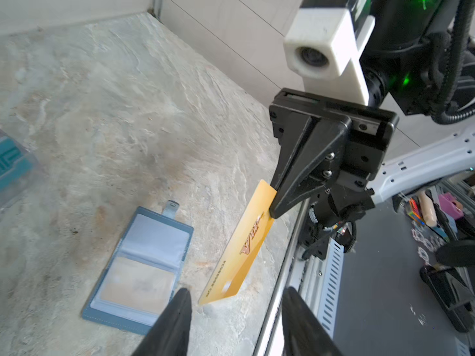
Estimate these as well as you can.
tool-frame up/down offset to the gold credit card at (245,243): 0.026 m down
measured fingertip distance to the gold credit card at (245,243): 0.065 m
